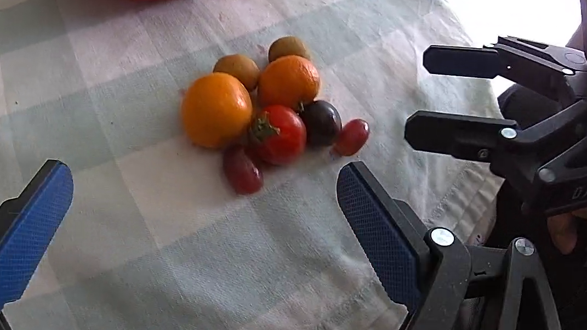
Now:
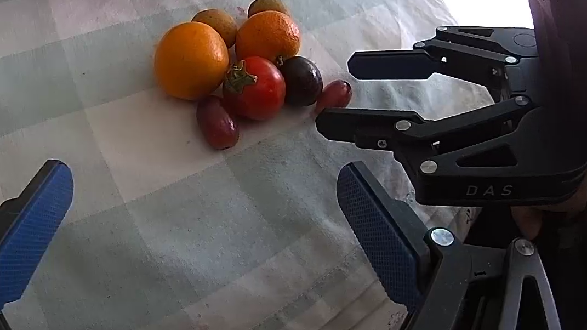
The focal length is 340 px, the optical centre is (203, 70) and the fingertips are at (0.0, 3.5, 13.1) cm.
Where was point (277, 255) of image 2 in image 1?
[298, 290]
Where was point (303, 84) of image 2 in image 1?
[323, 127]
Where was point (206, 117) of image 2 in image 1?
[232, 164]
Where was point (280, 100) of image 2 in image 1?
[301, 145]
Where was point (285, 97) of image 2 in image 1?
[306, 142]
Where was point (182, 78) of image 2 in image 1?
[208, 128]
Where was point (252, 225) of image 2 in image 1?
[276, 263]
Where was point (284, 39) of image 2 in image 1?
[304, 87]
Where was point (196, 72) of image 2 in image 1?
[221, 123]
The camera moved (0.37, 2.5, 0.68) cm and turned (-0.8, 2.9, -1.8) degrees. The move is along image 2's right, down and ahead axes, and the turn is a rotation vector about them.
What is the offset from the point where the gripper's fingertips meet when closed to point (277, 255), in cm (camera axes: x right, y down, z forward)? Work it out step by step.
In image 1: (298, 290)
Lens distortion: too large to triangulate
Depth by eye ≈ 13.6 cm
Right of the camera ≈ 3.4 cm
Down from the camera ≈ 8.5 cm
Offset = (right, down, depth) - fingertips = (3.4, 8.5, 13.6) - (0.0, 3.5, 13.1) = (3.4, 5.0, 0.5) cm
Would the fingertips close on that exact spot? no
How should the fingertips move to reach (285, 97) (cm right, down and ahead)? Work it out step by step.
In image 1: (306, 142)
Lens distortion: small
With the camera's turn undone = (306, 142) rotated by (0.8, -2.9, 1.8) degrees = (285, 139)
Disparity in y = 139 - 97 = 42 px
Pixels from centre = 139 - 70 = 69 px
Depth = (focal length · move down - pixels from centre · move ahead) / disparity = (340 · 2.5 - 69 · 0.68) / 42 = (850 - 46.92) / 42 = 803.08 / 42 = 19.1 cm
Right of the camera = (x - centre x) · depth / focal length = (285 - 203) · 19.1 / 340 = 4.6 cm
Down from the camera = (y - centre y) · depth / focal length = (97 - 70) · 19.1 / 340 = 1.5 cm
Offset = (right, down, depth) - fingertips = (4.6, 1.5, 19.1) - (0.0, 3.5, 13.1) = (4.6, -2.0, 6.0) cm
Would the fingertips close on that exact spot? no
